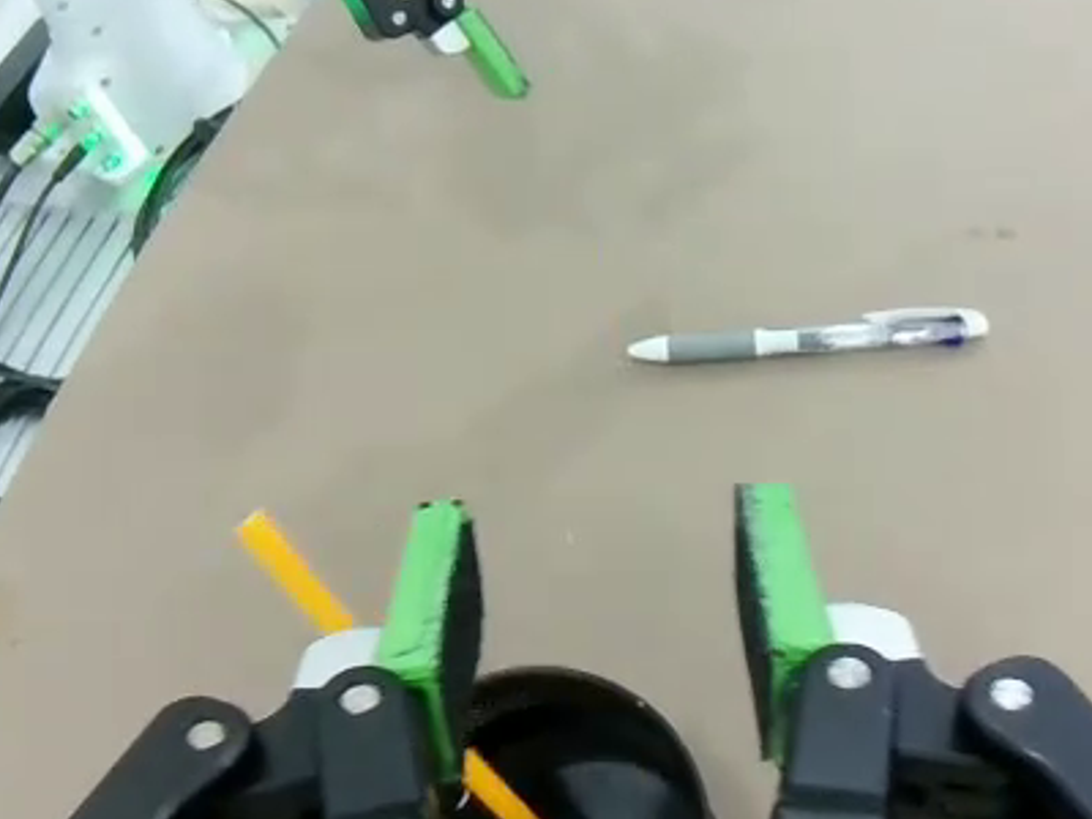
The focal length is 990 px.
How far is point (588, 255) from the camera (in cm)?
42.7
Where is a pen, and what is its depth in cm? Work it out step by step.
Location: (899, 328)
Edges: (628, 347), (988, 323)
Apparent span = sqrt((988 - 628)**2 + (347 - 323)**2) = 361 px
True span ~ 14.1 cm
Depth = focal length * true span / apparent span = 990 * 14.1 / 361 = 38.7 cm
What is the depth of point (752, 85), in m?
0.474
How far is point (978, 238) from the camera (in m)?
0.395
